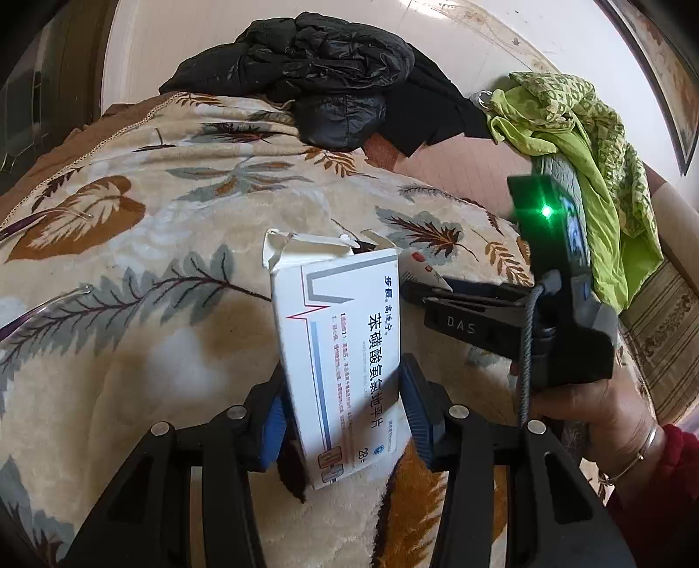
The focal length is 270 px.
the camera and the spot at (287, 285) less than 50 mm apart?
No.
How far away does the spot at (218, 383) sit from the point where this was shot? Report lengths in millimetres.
129 mm.
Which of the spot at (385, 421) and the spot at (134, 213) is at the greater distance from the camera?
The spot at (134, 213).
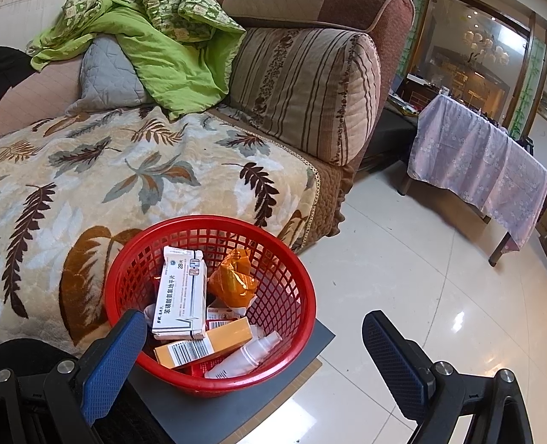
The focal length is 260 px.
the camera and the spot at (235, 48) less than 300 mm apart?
No.
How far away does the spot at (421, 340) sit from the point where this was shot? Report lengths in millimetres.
760 mm.
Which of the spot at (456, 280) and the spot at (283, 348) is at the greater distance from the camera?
The spot at (456, 280).
